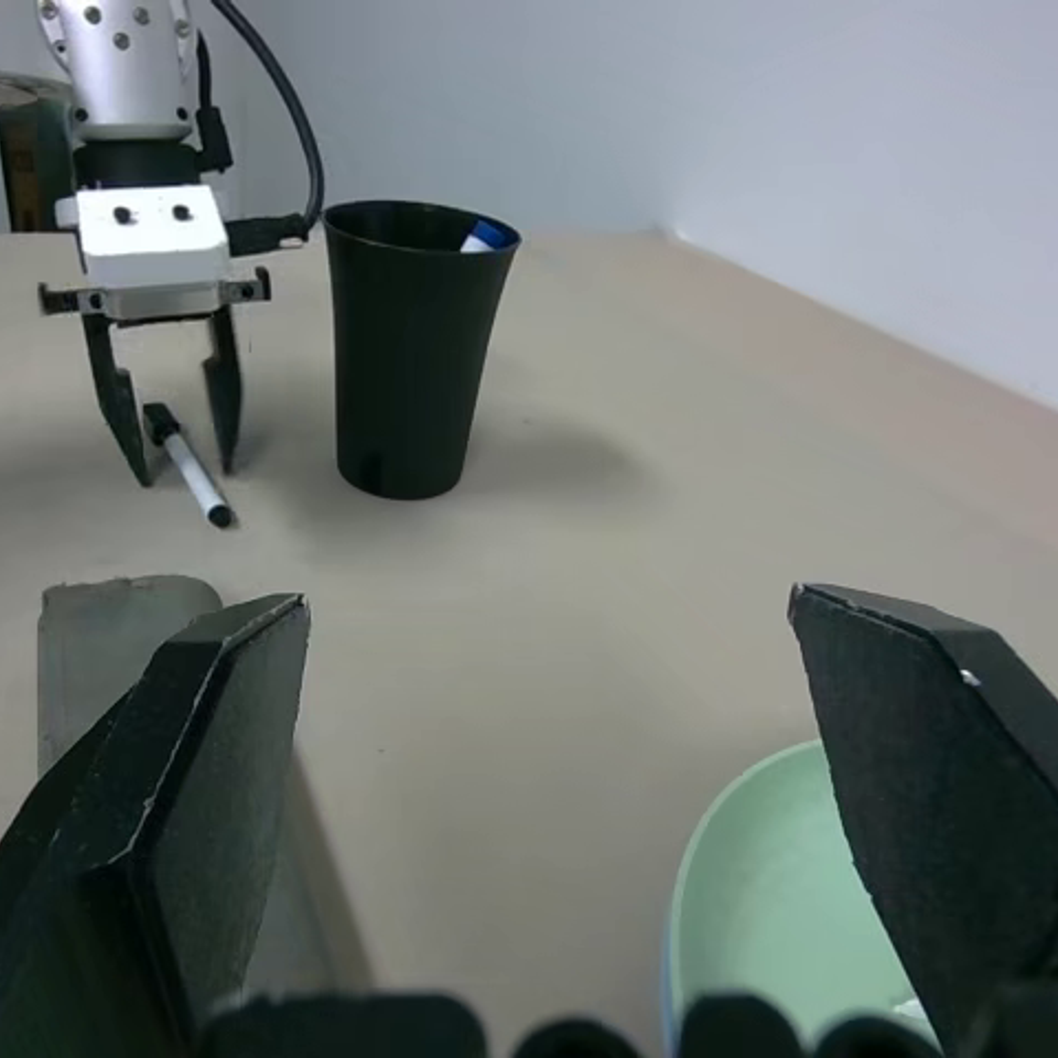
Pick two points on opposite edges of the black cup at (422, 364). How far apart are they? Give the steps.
Physical size ≈ 12.8 cm
Opposite edges: (422, 203), (422, 497)
Apparent size = 497 - 203 = 294 px
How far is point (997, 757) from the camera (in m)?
0.066
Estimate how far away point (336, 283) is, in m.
0.334
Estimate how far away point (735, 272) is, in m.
0.785
